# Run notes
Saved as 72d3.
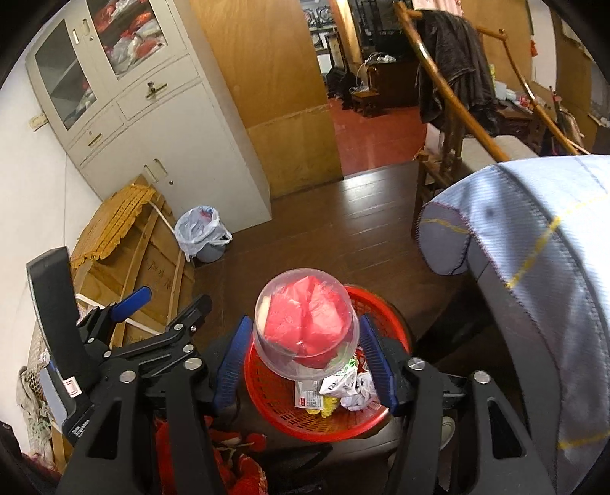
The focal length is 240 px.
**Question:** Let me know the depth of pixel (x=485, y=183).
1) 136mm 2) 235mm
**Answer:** 1) 136mm

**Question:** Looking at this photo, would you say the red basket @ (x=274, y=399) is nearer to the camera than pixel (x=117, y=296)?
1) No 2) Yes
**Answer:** 2) Yes

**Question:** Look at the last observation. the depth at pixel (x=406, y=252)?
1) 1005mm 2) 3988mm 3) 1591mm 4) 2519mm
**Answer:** 1) 1005mm

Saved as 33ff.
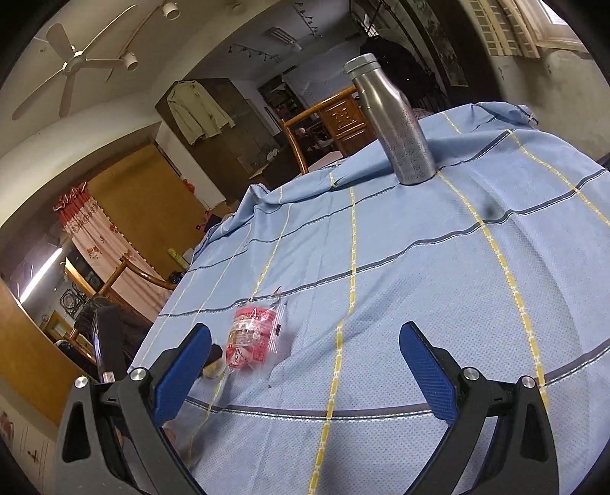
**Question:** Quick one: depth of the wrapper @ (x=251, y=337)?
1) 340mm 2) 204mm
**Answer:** 2) 204mm

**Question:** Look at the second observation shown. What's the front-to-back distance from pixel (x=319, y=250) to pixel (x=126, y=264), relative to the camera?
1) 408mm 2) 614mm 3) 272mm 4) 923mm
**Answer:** 2) 614mm

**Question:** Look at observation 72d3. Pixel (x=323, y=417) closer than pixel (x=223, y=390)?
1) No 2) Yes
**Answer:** 1) No

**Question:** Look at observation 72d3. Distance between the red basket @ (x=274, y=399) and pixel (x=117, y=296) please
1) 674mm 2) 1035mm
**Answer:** 1) 674mm

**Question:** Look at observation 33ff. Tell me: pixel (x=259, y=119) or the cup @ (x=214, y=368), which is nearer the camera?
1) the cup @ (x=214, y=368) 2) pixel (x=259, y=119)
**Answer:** 1) the cup @ (x=214, y=368)

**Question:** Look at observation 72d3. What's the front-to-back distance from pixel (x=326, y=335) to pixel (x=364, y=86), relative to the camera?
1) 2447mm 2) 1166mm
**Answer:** 1) 2447mm

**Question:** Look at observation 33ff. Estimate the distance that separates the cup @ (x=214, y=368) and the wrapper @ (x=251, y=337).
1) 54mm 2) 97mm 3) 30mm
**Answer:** 2) 97mm

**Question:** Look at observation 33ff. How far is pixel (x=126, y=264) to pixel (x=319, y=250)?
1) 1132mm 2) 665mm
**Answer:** 1) 1132mm

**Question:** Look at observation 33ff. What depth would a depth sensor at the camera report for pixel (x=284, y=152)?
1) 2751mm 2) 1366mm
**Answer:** 1) 2751mm

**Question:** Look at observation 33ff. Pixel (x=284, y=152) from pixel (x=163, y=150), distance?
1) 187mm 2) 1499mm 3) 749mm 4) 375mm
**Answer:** 2) 1499mm

